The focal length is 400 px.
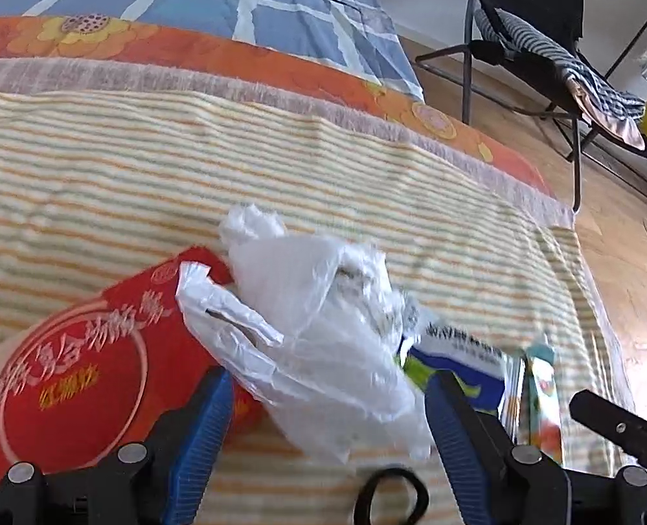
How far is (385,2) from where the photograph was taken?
1.397 m

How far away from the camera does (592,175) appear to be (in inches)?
58.40

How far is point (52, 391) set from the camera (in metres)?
0.117

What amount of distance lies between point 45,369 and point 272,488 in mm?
106

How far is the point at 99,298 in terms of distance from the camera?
143 millimetres

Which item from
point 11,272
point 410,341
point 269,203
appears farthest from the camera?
point 269,203

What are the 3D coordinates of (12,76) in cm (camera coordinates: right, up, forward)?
(-24.2, 14.7, 21.5)

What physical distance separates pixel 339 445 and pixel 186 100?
0.800ft

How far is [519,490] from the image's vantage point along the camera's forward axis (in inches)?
2.50

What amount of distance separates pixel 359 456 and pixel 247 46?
386mm

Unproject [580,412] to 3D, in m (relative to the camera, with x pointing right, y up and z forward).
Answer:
(0.141, -0.081, 0.174)

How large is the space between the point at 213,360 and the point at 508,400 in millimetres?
164

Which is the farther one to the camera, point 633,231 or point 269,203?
point 633,231

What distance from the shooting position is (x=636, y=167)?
6.156 feet

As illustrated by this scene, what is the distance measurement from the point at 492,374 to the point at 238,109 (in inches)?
9.67

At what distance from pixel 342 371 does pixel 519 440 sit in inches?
6.23

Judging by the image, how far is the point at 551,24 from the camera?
43.25 inches

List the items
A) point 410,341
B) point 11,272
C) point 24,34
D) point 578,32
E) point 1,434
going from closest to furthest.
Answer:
point 1,434 → point 11,272 → point 410,341 → point 24,34 → point 578,32

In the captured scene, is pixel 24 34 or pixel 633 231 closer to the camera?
pixel 24 34

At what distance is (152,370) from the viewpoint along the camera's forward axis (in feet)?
0.449

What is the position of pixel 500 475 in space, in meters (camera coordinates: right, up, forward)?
(0.037, -0.044, 0.068)

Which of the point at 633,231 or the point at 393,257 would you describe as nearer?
the point at 393,257

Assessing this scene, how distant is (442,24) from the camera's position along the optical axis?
1.463 meters
